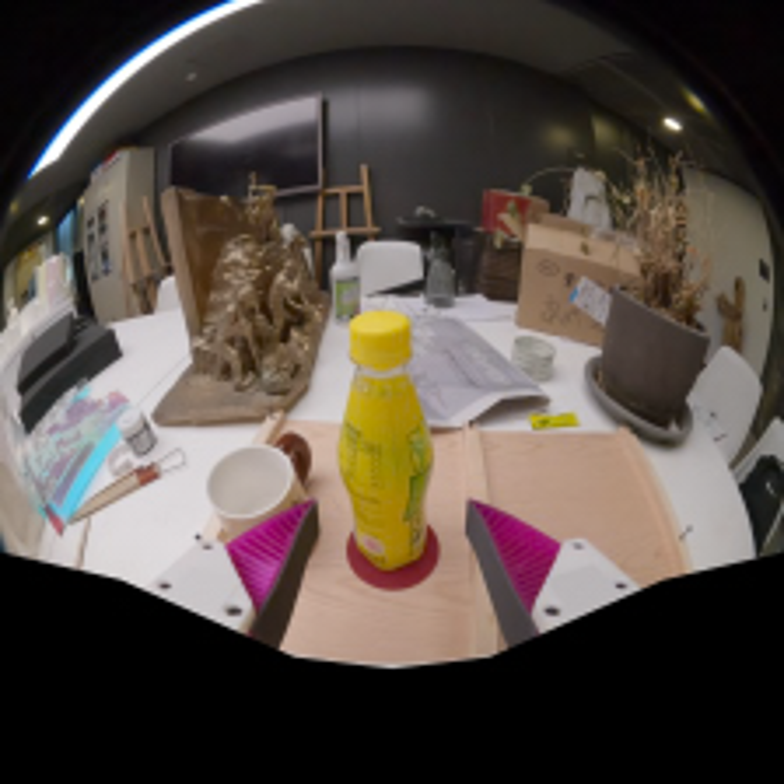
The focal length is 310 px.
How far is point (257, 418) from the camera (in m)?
0.429
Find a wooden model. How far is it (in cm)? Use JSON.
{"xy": [253, 309], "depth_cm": 47.0}
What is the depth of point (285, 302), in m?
0.598
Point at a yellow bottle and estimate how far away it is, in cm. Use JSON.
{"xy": [386, 453], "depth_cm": 16.6}
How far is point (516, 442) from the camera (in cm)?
39.4
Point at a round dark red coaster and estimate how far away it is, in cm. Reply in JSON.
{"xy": [421, 568], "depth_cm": 25.1}
